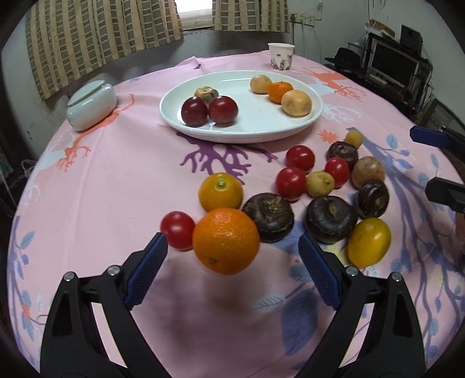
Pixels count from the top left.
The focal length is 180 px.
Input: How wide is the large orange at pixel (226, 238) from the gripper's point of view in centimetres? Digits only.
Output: 4.2
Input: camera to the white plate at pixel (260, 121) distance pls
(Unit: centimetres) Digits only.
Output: 23.4
